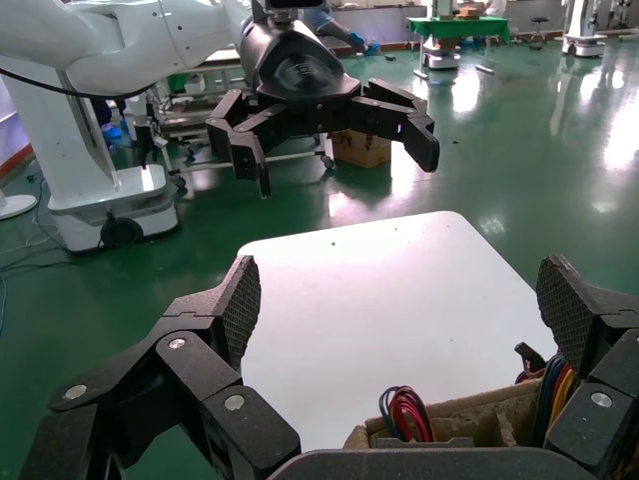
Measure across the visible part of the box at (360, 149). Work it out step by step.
Physical size ≈ 45.3 cm
Edges: (333, 143), (391, 157)
Size in the image = √((391 − 333)² + (157 − 143)²) = 60 px
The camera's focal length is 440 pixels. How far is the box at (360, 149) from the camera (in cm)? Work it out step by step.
Depth = focal length × physical size ÷ size in the image = 440 × 45.3 ÷ 60 = 332.2 cm
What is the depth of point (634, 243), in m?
2.276
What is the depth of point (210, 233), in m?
2.474
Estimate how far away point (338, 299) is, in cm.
85.8
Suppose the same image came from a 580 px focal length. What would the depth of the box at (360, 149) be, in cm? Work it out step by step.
Depth = focal length × physical size ÷ size in the image = 580 × 45.3 ÷ 60 = 437.9 cm
